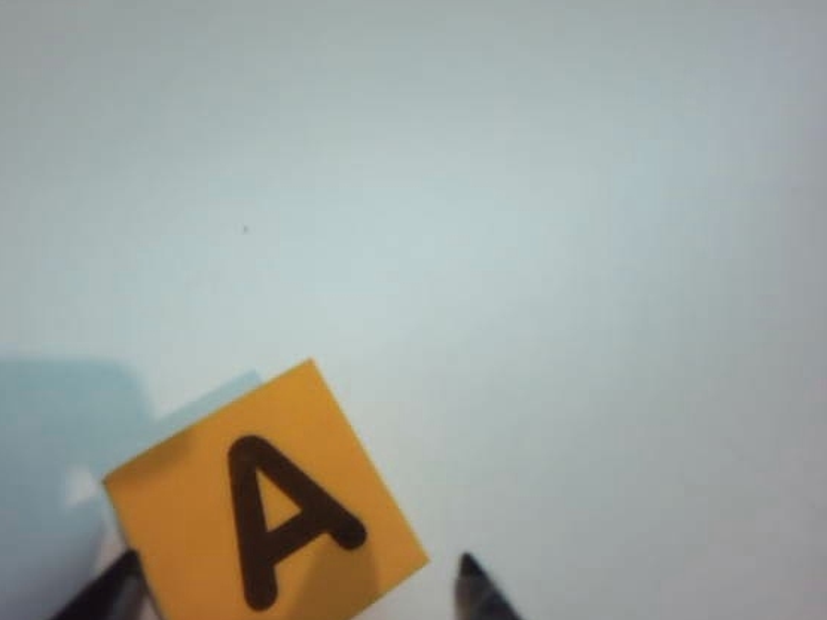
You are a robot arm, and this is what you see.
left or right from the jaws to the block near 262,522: left
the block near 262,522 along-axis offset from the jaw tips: 1.1 in
